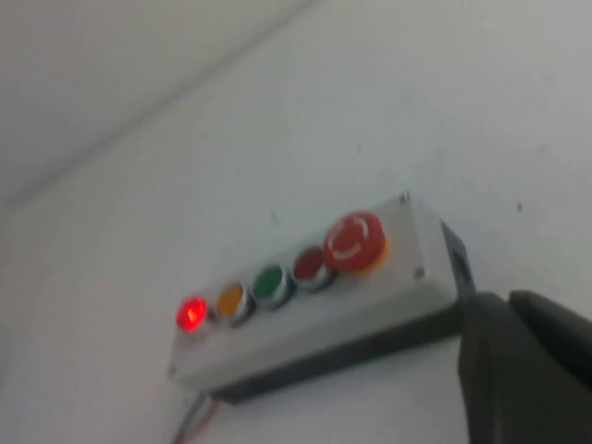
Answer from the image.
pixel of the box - [324, 326]
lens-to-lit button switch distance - 38.6 cm
